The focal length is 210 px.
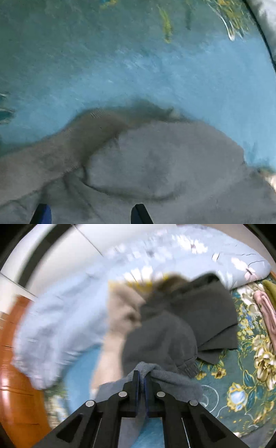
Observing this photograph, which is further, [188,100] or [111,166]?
[188,100]

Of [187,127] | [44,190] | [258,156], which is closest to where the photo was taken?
[44,190]

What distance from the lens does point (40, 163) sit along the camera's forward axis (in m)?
0.16

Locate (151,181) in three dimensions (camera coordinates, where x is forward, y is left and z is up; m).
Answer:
(0.205, -0.015, -0.070)

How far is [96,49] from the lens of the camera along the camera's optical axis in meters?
0.21

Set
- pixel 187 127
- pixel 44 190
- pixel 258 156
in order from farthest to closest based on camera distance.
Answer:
pixel 258 156, pixel 187 127, pixel 44 190

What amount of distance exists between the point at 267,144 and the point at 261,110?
0.254 ft

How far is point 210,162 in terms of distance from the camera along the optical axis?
24.7cm

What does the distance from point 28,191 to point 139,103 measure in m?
0.15

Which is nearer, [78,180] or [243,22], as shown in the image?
[78,180]

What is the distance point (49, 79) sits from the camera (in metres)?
0.19

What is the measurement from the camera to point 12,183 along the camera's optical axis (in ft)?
0.48

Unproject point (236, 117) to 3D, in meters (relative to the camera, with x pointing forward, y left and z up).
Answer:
(0.319, -0.164, -0.002)

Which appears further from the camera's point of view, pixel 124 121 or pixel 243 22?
pixel 243 22

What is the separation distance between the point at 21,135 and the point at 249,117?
35.5 cm

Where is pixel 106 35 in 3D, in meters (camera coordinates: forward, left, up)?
(0.219, 0.031, 0.085)

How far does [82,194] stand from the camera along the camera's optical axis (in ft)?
0.57

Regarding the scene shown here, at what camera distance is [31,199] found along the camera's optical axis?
0.501ft

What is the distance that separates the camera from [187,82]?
0.27 metres

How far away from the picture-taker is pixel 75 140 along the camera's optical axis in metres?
0.18

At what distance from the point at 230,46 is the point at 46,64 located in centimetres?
30.5

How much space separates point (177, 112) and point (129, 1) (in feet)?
0.49

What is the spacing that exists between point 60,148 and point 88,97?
0.06 metres
